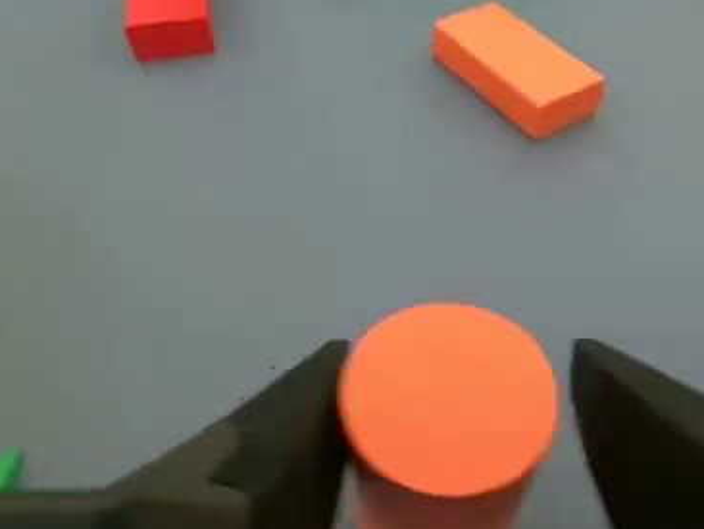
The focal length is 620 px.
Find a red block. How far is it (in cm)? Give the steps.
Position in the image: (170, 2)
Edge pixels: (126, 7), (210, 2)
Span in the image = √((210 - 126)² + (7 - 2)²) = 84 px
Real span ≈ 3.3 cm
Depth = focal length · real span / span in the image = 620 · 3.3 / 84 = 24.4 cm
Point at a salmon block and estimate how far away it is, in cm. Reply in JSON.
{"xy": [520, 66], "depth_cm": 21.2}
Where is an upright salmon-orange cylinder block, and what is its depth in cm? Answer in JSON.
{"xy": [445, 426], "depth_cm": 7.8}
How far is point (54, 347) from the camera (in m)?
0.156
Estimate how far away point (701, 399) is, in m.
0.079
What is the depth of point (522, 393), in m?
0.081
